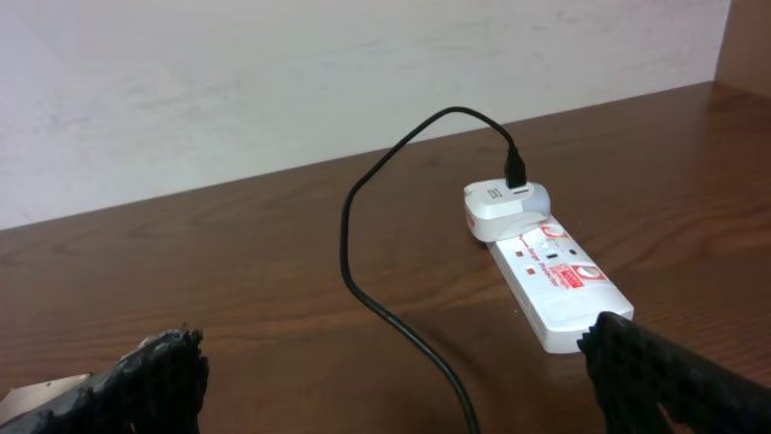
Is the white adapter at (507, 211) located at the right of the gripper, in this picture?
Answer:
yes
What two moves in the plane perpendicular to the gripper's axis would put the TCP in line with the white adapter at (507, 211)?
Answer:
0.103 m right; 0.061 m down
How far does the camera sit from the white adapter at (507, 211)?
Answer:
0.324 m
